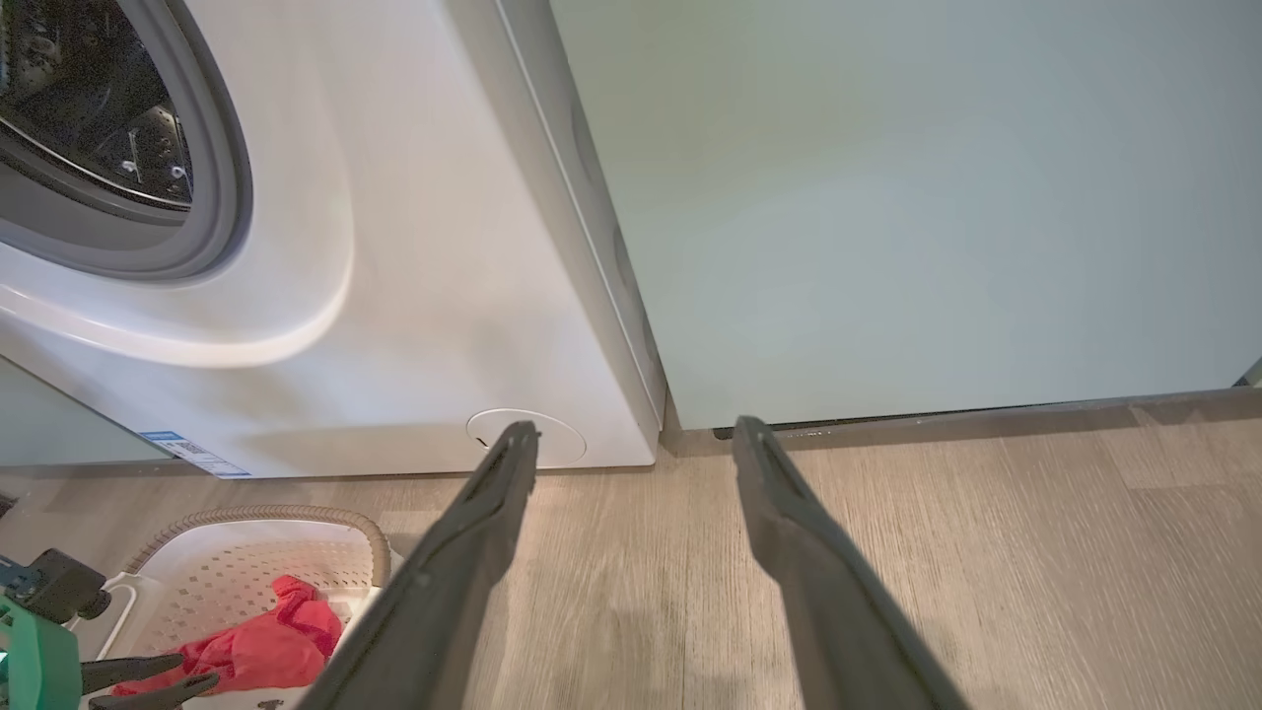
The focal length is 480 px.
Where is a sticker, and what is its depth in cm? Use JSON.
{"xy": [169, 440], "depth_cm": 54.0}
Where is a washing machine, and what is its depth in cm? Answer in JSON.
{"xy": [317, 279], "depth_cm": 32.8}
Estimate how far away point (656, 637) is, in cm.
39.9
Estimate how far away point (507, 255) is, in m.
0.275
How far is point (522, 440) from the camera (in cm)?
9.4
